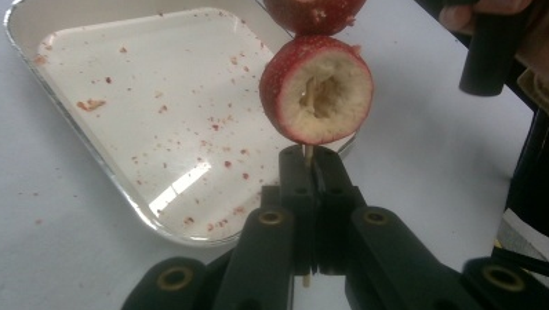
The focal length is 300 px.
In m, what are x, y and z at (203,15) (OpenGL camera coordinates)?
(-0.050, 0.098, -0.208)

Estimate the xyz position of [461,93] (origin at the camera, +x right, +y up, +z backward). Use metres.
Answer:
(0.210, 0.070, -0.332)

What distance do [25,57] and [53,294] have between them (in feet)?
0.31

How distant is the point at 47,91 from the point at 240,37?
12.8 centimetres

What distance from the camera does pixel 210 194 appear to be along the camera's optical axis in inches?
5.64

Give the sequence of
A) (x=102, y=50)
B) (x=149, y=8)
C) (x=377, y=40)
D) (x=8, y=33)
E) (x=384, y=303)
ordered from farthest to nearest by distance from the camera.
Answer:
(x=377, y=40) > (x=149, y=8) > (x=102, y=50) > (x=8, y=33) > (x=384, y=303)

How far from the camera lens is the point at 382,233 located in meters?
0.06

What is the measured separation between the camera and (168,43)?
0.18 metres

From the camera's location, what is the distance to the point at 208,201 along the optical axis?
0.14m

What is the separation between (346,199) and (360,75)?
34mm

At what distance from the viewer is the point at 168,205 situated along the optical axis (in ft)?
0.44

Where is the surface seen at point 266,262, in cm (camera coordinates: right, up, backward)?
(-0.1, -2.1, -5.7)

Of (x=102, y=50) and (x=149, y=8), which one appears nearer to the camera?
(x=102, y=50)

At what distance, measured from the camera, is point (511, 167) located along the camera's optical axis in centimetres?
29.3

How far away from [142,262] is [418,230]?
0.16 metres

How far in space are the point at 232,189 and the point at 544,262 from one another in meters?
1.51

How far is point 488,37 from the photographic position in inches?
7.24

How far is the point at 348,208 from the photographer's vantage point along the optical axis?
0.257ft

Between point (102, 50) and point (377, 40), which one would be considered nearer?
point (102, 50)

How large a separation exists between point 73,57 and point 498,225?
31.0 centimetres

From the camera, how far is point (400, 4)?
1.288ft

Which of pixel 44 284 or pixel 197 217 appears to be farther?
pixel 197 217

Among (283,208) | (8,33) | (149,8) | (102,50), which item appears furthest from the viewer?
(149,8)
